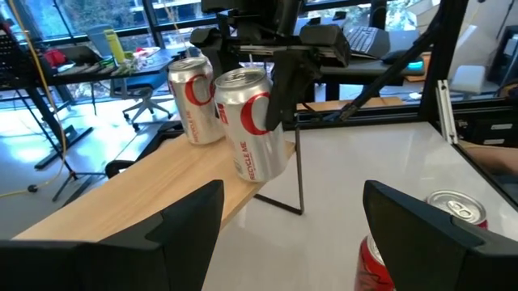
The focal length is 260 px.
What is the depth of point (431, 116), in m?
0.667
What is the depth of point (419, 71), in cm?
83.0
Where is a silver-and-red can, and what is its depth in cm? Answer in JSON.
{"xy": [191, 85], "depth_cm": 35.0}
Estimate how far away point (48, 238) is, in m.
0.283
